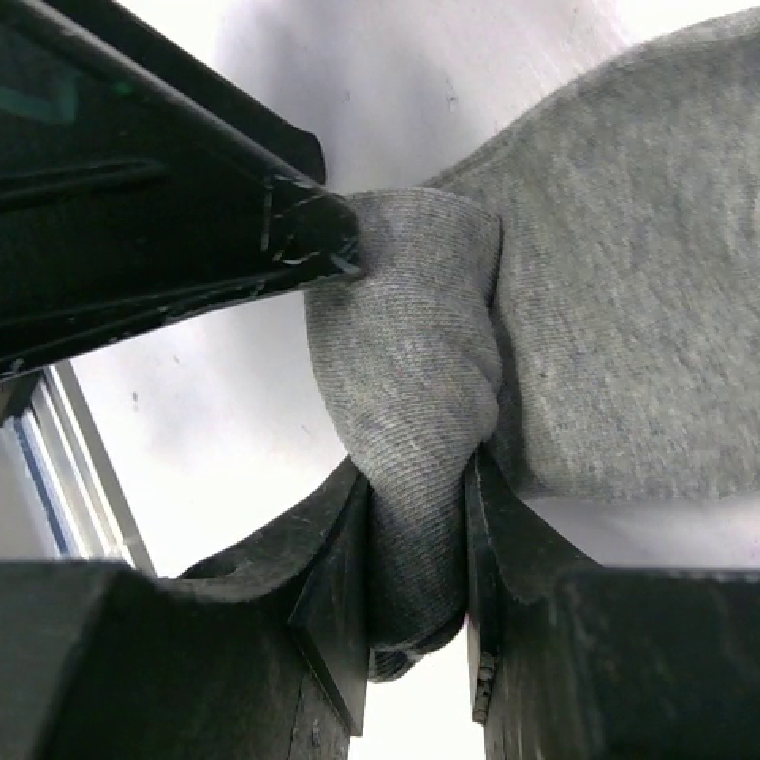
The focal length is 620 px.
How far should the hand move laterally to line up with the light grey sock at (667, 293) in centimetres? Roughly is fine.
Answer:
right 5
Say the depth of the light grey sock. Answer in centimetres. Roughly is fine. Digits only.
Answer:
11
